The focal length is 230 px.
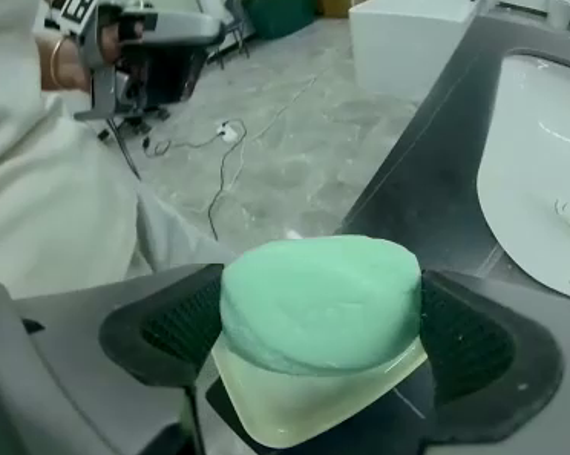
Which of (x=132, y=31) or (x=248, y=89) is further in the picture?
(x=248, y=89)

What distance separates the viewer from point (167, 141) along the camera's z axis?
1.791m

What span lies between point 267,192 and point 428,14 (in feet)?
4.454

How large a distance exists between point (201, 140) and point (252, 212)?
2.843 ft

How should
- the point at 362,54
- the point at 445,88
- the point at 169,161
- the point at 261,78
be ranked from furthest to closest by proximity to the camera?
the point at 261,78 > the point at 169,161 > the point at 362,54 > the point at 445,88

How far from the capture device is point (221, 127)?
165.4cm

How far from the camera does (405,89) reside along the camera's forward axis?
118.3cm

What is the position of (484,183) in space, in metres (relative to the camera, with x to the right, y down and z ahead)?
(0.177, -0.028, 0.159)

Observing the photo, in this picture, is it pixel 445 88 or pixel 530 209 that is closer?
pixel 530 209

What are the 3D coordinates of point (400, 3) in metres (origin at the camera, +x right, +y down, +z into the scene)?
(0.729, -1.406, 0.903)

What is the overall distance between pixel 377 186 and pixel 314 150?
3.780ft

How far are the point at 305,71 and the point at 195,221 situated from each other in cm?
161.4

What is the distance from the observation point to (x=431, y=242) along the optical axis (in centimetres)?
15.9

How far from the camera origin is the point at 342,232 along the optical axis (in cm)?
19.0

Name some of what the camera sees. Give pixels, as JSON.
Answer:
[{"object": "cream dish", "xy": [313, 412]}]

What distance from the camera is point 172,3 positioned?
1925 mm

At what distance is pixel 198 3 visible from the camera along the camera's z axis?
209.6 centimetres

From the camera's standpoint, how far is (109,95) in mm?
190
